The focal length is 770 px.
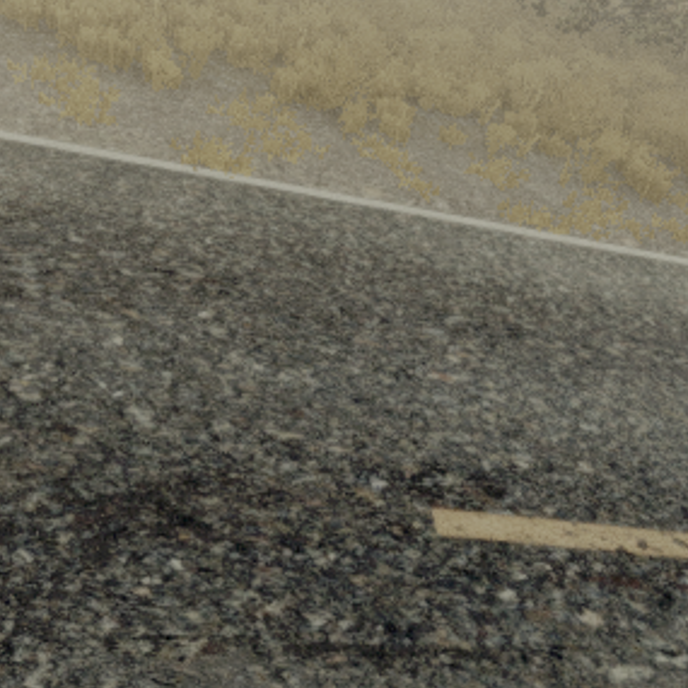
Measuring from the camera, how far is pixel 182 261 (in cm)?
558

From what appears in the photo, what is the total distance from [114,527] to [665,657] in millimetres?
2896

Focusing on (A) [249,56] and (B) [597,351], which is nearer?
(B) [597,351]

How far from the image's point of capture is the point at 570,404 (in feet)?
18.8

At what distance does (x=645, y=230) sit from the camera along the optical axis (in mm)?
8925

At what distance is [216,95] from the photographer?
824cm

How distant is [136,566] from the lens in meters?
3.71

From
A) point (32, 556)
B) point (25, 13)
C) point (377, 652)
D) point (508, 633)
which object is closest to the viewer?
point (32, 556)

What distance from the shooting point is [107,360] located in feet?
15.1

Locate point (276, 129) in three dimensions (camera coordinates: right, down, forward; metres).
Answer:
(-0.74, -2.34, 8.08)

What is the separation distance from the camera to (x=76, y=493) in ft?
12.7

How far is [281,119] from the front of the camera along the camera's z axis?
27.5 ft

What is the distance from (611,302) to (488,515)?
3.19 metres

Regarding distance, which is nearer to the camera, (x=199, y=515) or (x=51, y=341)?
(x=199, y=515)

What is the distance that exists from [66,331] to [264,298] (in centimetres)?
147

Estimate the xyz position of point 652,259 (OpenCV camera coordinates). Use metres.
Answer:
(3.13, -0.92, 8.17)

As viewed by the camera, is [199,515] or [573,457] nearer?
[199,515]

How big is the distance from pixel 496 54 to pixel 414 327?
7445 mm

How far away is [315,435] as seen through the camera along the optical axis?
4686 millimetres

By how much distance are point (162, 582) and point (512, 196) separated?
6.35m

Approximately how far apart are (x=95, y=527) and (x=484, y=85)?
8.40m

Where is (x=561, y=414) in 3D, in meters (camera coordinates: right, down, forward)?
(1.48, 0.45, 5.60)

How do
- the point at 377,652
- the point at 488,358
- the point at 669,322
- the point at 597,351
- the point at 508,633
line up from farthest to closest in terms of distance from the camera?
1. the point at 669,322
2. the point at 597,351
3. the point at 488,358
4. the point at 508,633
5. the point at 377,652
